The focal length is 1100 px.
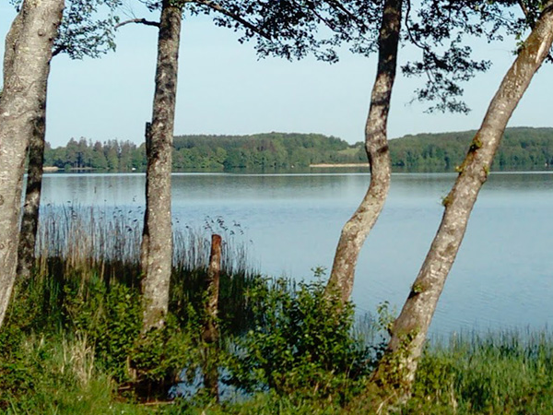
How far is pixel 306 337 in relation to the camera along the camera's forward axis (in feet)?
20.0

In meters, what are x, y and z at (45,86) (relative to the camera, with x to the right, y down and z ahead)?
(-1.27, -0.68, 6.38)

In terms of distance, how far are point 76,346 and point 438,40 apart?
4061 millimetres

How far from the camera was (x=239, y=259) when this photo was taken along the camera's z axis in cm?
1615

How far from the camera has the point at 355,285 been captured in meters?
17.4

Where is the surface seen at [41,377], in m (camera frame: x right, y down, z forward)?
(-1.33, 0.98, 6.59)

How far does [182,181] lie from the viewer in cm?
7921

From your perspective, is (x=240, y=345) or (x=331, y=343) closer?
(x=331, y=343)

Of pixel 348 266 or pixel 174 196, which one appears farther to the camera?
pixel 174 196

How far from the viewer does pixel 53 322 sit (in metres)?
10.1

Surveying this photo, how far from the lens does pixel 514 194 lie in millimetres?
49133

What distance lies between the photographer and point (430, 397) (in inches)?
244

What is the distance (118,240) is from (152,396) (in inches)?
322

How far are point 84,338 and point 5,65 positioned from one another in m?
1.93

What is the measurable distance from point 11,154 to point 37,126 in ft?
11.2

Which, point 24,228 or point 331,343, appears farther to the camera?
point 24,228

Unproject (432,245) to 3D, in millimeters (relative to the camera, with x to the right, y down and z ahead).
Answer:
(889, 218, 6202)

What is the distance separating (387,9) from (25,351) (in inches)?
133

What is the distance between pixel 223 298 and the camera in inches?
511

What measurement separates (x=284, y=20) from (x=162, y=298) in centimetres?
288

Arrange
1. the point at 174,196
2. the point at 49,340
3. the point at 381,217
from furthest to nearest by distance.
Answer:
the point at 174,196
the point at 381,217
the point at 49,340

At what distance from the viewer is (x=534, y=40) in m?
6.38

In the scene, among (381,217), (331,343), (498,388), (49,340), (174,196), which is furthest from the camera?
(174,196)
